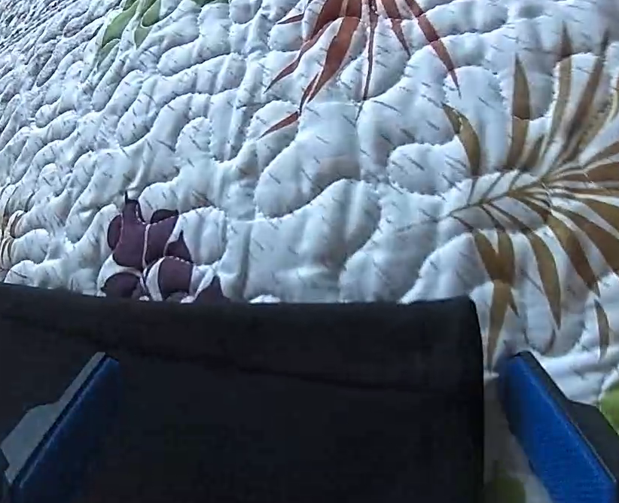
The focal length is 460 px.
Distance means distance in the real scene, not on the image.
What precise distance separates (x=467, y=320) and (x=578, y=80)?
0.078m

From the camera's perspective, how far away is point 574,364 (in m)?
0.102

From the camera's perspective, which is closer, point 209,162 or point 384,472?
point 384,472

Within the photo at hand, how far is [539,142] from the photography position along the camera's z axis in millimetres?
116

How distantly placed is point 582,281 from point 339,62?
0.103 metres

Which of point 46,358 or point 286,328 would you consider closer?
point 286,328

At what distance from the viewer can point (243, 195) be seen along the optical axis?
151 millimetres

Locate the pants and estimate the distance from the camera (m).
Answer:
(275,460), 0.118 m

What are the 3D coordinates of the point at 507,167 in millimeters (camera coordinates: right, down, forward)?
(55, -23, 118)

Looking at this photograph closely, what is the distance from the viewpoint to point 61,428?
83mm

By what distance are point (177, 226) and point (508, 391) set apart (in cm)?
11.9

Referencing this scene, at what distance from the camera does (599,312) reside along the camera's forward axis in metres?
0.101

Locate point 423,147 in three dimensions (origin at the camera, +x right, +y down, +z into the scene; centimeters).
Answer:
(3.3, -3.0, 12.9)

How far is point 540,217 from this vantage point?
112 millimetres

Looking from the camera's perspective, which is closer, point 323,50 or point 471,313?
point 471,313

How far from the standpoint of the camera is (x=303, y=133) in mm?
147

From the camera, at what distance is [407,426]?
108mm

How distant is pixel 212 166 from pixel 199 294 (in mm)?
46
